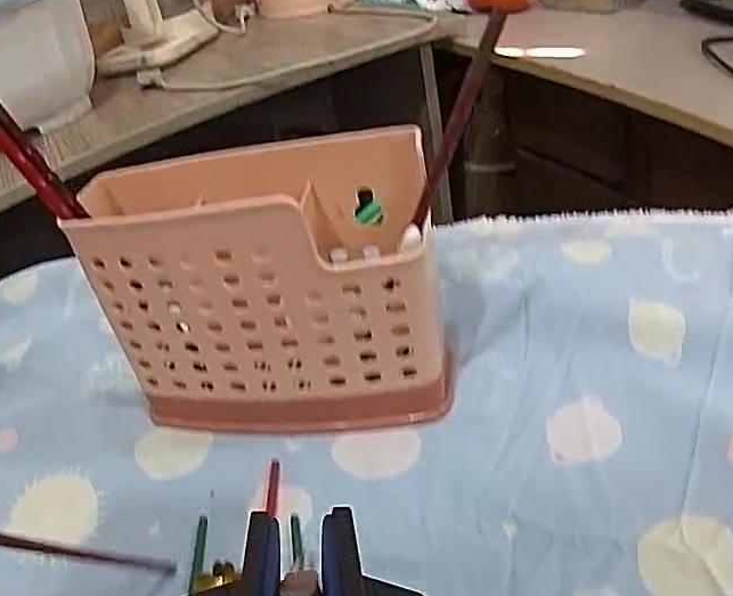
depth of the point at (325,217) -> 15.2 inches
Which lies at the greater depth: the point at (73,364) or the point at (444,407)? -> the point at (73,364)
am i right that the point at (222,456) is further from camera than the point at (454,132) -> yes
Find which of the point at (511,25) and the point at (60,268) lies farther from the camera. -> the point at (511,25)
